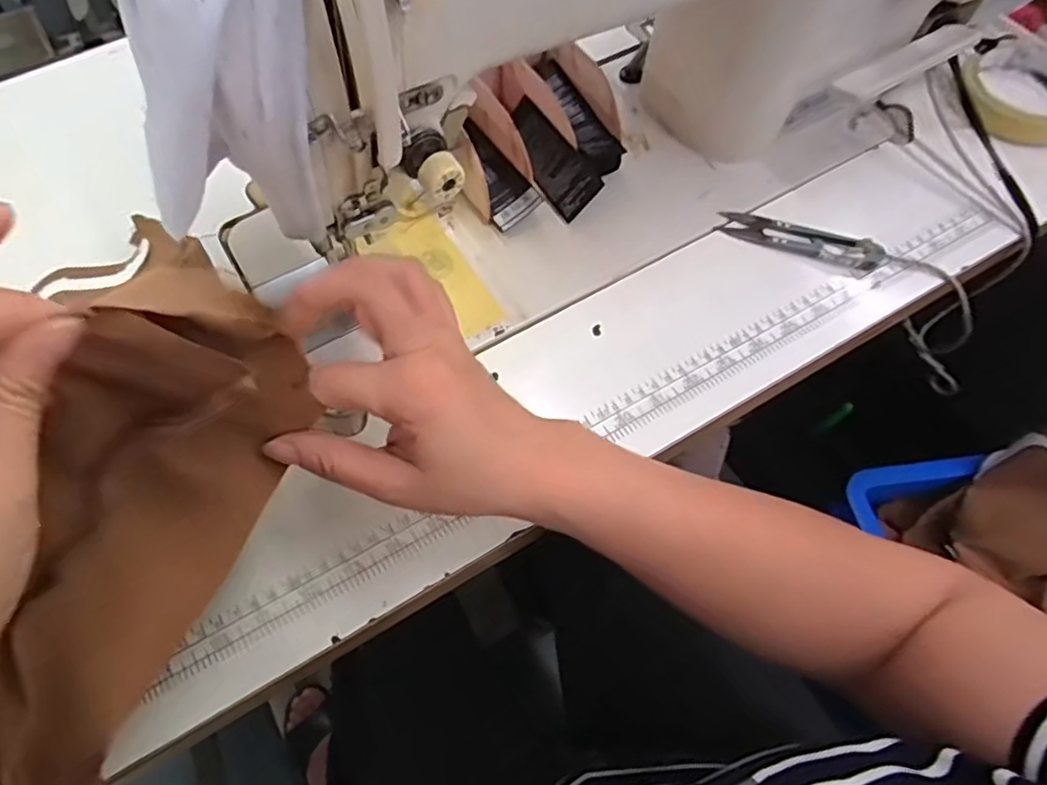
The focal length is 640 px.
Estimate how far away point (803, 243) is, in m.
0.418
